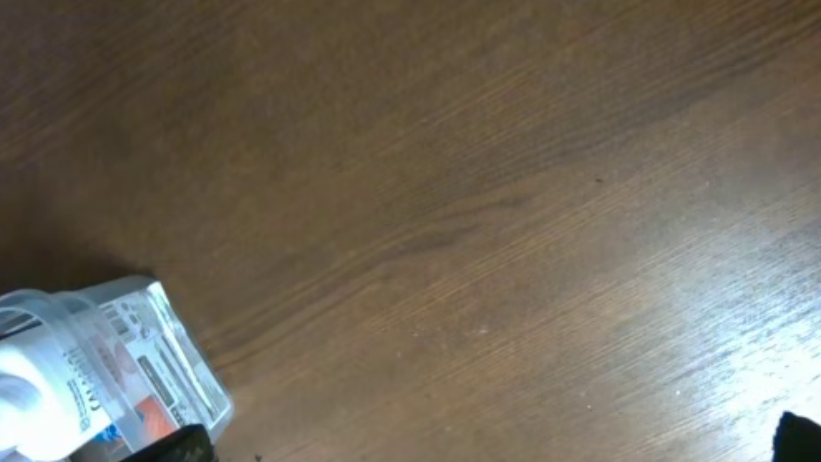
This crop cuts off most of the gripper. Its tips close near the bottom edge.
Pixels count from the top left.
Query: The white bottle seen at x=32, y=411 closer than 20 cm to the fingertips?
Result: no
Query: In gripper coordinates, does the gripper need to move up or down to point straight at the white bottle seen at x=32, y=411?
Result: down
